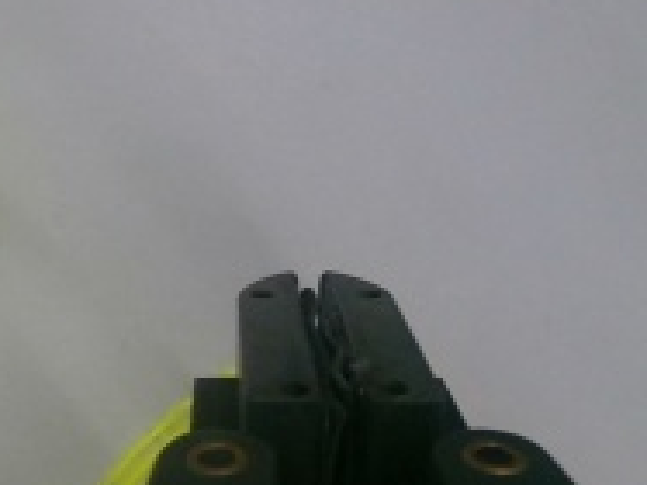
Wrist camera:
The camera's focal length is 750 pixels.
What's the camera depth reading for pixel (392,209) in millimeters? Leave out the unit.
195
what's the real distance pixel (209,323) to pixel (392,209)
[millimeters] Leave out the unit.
58
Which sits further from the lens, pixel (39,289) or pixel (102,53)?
pixel (102,53)
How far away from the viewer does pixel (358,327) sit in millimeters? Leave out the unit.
94
